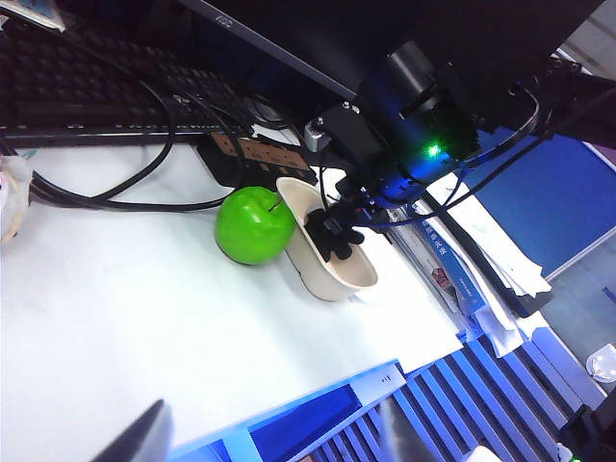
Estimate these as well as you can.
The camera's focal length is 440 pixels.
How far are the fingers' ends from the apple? 34.4 centimetres
